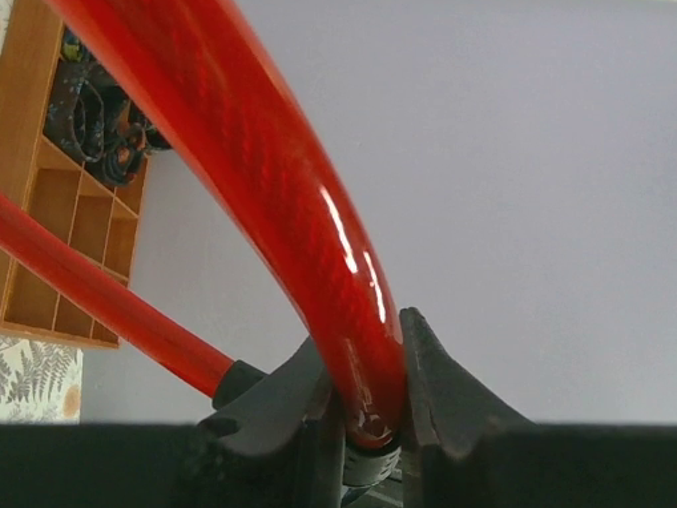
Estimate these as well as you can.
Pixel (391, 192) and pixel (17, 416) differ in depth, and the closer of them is pixel (17, 416).
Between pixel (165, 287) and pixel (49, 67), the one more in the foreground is pixel (49, 67).
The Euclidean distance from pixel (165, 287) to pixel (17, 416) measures 9.9in.
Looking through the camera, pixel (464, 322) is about 31.2in away.
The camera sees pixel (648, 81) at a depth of 30.1in.
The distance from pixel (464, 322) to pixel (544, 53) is 15.6in.
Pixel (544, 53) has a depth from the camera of 30.6in.
